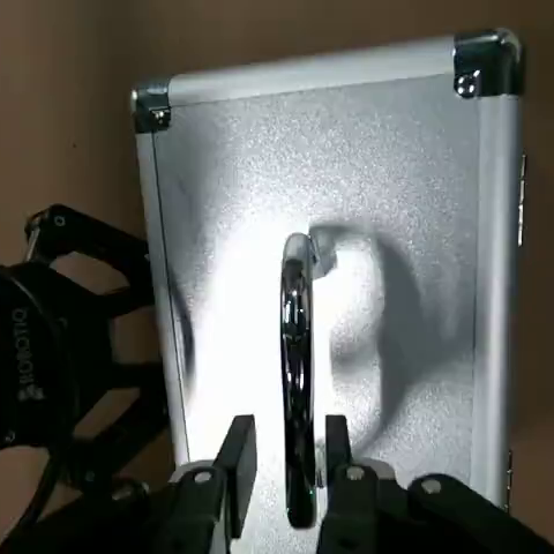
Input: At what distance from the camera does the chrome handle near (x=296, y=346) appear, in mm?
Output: 134 millimeters
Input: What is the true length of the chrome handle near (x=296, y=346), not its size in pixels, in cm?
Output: 9.6 centimeters
